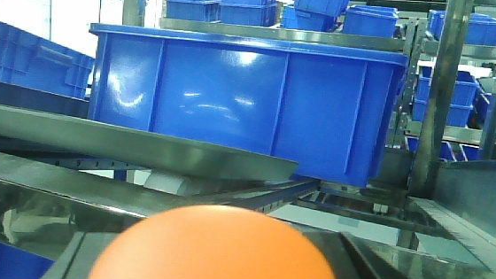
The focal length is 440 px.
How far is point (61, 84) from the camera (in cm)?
100.4
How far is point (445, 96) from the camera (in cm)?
84.2
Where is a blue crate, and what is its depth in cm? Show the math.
Location: (269, 90)
Endpoints: (94, 83), (387, 120)
Apparent size = √((387 - 94)² + (120 - 83)²) = 295 px
Actual size ≈ 43.6 cm
Distance = focal length × actual size / apparent size = 440 × 43.6 / 295 = 65.0 cm
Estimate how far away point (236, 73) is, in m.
0.618
